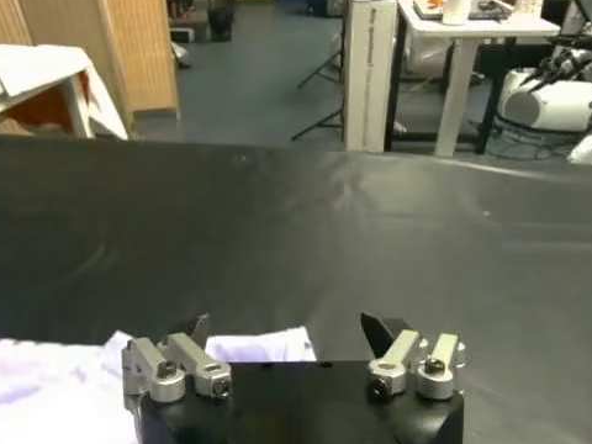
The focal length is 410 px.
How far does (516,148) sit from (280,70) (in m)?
2.176

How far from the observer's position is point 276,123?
2749mm

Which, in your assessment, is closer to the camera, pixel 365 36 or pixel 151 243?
pixel 151 243

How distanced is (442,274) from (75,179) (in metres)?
0.433

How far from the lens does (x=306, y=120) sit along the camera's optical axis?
280.4 cm

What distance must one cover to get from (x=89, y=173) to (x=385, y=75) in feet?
3.013

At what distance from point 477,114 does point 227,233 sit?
2652 mm

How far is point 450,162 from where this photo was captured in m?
0.509

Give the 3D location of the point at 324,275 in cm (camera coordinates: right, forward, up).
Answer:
(2.4, 34.9, -4.6)

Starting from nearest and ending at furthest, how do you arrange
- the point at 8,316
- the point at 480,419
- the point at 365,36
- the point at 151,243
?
the point at 480,419 < the point at 8,316 < the point at 151,243 < the point at 365,36

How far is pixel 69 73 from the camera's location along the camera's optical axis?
1059 millimetres

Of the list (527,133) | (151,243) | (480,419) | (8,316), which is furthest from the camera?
(527,133)

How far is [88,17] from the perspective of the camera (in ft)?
6.554

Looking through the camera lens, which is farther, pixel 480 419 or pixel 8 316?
pixel 8 316

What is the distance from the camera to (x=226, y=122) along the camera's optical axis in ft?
9.090

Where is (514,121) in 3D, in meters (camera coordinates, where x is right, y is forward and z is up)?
(1.304, 2.521, 0.600)

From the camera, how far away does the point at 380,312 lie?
1.039ft

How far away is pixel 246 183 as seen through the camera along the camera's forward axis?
1.561 feet

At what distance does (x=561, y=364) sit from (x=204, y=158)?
42.6cm

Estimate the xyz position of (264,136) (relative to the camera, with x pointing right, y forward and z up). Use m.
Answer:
(-0.206, 2.598, 0.545)

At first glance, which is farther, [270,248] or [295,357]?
[270,248]

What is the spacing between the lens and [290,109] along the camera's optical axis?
298.2 cm

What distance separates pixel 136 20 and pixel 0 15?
2.225ft
